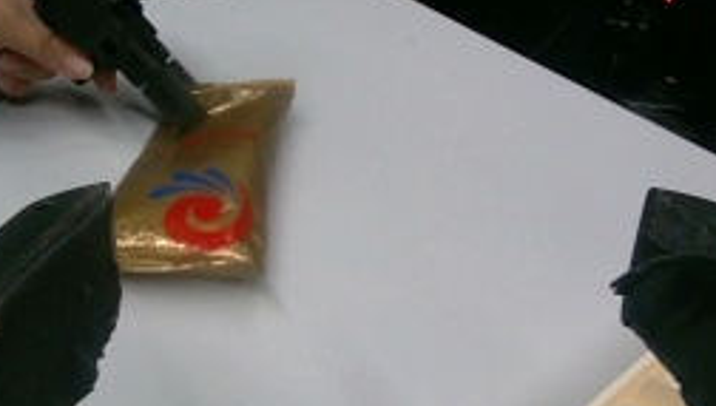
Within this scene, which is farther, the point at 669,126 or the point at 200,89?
the point at 669,126

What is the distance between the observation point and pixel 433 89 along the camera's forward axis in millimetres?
531

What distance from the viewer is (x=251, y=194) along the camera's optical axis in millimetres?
337

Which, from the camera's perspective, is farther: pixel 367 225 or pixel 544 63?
pixel 544 63

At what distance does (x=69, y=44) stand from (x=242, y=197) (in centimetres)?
15.4

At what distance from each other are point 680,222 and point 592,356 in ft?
0.837

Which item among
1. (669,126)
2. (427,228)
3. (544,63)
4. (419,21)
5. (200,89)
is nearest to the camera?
(427,228)

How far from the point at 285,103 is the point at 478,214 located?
151 millimetres

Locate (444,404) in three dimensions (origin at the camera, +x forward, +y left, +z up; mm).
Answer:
(284, -38, -91)

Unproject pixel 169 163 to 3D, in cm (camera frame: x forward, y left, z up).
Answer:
(34.6, 10.8, 2.3)

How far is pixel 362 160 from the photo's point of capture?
1.403 ft

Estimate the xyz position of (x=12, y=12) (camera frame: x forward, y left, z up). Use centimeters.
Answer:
(36.0, 21.2, 11.7)

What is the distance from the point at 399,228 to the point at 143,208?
150 mm

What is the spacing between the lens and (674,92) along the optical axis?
2104mm

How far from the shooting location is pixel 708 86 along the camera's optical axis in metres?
2.049

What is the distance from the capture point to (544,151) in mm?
478

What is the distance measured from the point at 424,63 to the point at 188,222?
33.2 centimetres

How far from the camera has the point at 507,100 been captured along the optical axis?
0.538 meters

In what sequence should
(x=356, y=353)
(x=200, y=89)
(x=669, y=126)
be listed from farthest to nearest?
(x=669, y=126)
(x=200, y=89)
(x=356, y=353)

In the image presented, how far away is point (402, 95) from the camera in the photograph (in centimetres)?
51.3

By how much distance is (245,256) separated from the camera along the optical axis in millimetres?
303

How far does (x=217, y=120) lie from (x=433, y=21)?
0.345 m

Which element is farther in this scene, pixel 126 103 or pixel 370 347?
pixel 126 103
